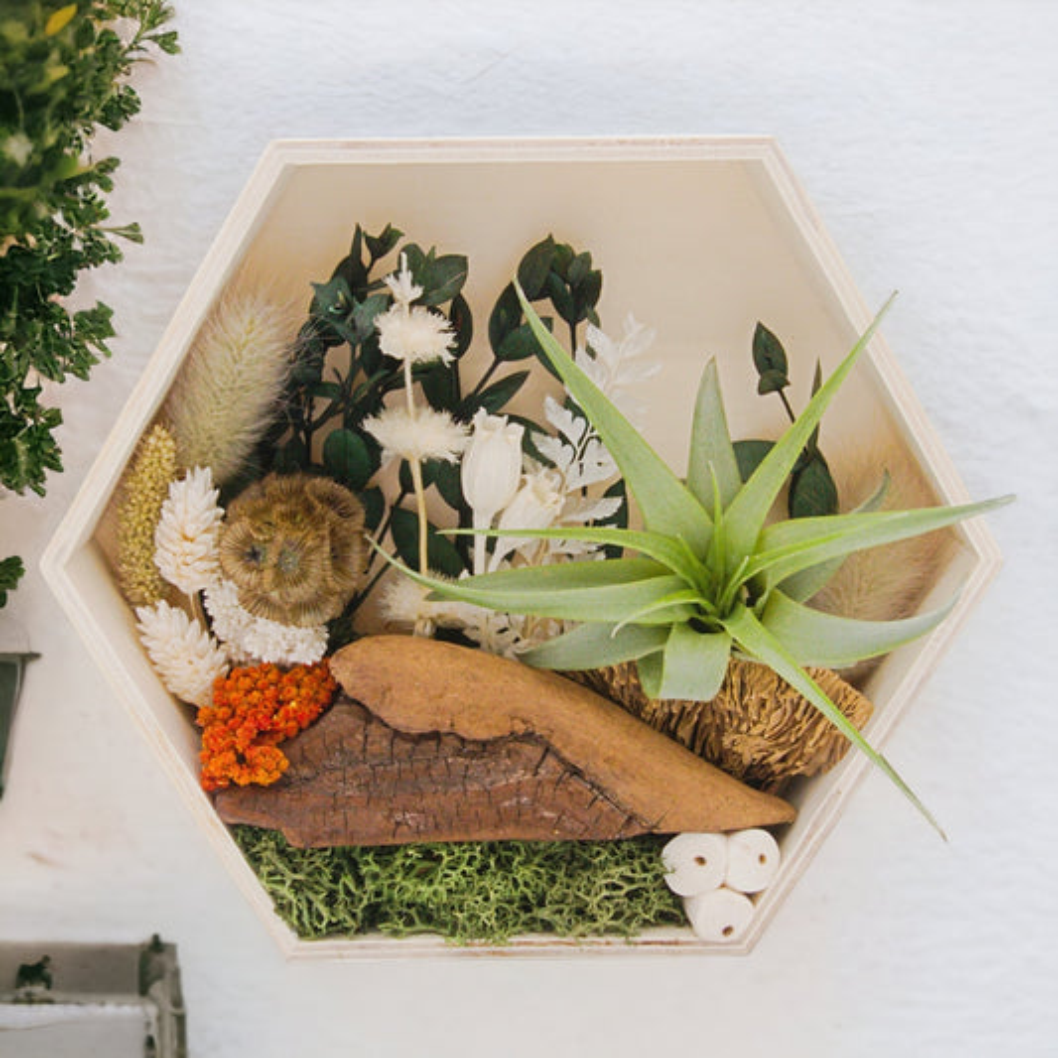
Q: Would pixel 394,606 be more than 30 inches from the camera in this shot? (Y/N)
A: N
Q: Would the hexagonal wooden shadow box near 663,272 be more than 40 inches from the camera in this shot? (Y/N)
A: N
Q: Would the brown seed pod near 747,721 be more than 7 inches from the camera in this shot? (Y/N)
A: Y
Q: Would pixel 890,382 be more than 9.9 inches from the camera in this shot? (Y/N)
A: Y
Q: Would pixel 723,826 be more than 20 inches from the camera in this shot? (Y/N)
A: N
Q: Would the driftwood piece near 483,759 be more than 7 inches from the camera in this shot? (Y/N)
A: Y
